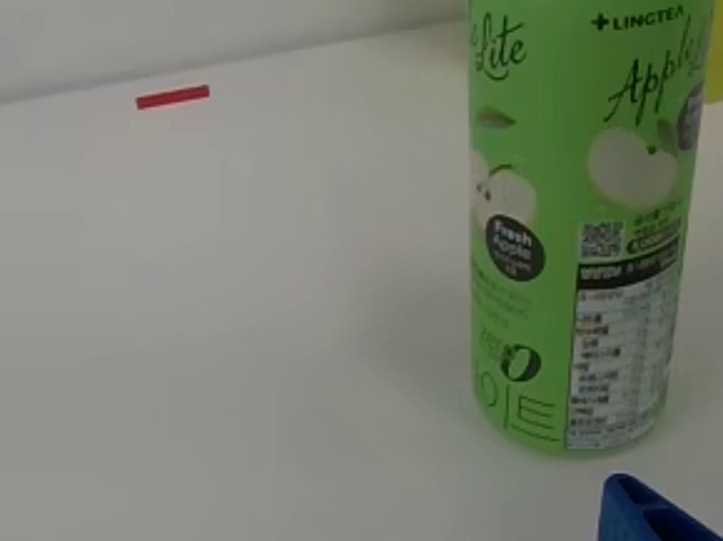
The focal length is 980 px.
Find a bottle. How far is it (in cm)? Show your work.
Pixel: (587, 21)
Edges: (469, 97), (701, 97)
Span in the image = 701 - 469 = 232 px
Actual span ≈ 6.0 cm
Depth = focal length × actual span / span in the image = 980 × 6.0 / 232 = 25.3 cm
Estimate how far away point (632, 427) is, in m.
0.31
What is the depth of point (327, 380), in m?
0.37
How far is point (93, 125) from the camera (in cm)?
59.4
